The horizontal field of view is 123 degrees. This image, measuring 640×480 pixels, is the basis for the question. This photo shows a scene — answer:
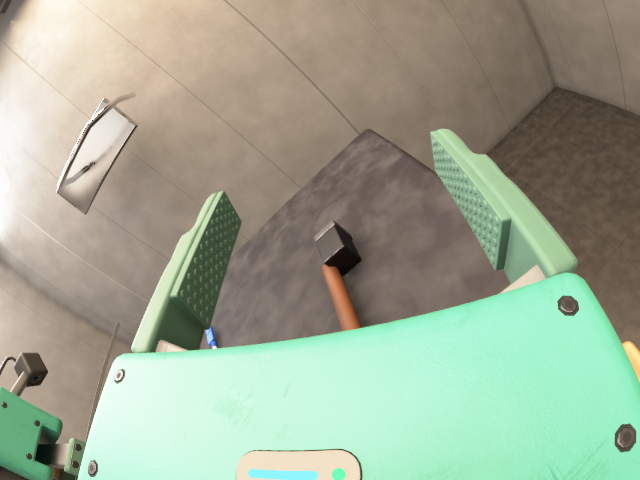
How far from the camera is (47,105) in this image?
2.710 ft

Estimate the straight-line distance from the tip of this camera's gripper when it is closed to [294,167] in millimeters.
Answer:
1175

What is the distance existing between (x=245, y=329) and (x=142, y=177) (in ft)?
3.396

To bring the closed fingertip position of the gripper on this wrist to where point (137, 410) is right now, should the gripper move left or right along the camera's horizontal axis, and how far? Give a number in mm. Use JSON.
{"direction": "left", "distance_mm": 42}

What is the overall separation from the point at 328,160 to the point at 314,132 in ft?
0.476

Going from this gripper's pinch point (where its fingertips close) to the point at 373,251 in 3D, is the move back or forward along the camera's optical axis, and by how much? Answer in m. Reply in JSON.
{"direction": "forward", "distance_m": 0.220}

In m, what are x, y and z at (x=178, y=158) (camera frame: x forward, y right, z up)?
(1.137, -0.599, 0.345)

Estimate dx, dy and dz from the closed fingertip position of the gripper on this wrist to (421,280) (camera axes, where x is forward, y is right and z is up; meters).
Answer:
(0.145, 0.098, -0.071)

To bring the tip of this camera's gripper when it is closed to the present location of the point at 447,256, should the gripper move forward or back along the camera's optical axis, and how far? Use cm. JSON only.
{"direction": "forward", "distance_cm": 13.8}

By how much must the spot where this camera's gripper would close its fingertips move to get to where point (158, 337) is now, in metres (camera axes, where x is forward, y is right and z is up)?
(-0.060, -0.056, -0.061)

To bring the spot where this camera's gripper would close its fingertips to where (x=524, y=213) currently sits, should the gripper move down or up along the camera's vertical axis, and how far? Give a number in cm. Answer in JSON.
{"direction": "down", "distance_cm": 2.2}

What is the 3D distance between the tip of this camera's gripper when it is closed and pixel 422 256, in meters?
0.198

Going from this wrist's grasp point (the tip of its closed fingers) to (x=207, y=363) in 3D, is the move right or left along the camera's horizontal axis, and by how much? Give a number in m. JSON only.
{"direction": "left", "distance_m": 0.026}

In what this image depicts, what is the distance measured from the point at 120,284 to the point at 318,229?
1473mm

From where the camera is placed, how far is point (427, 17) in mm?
987

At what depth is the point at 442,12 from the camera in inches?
38.47

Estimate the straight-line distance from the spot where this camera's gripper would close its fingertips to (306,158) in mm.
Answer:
1169

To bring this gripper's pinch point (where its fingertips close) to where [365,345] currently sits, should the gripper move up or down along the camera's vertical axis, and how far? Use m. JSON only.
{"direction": "down", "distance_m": 0.047}

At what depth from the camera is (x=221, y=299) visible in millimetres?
591

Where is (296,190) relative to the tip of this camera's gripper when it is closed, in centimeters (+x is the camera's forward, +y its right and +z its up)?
(119.6, -11.1, 19.4)
